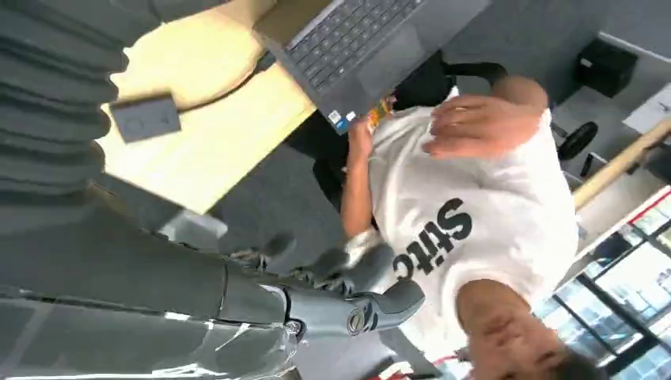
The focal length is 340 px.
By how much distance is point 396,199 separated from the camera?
0.772 metres

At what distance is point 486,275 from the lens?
63.3 centimetres

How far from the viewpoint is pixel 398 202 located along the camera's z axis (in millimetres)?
768

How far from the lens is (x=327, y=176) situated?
3.150 ft
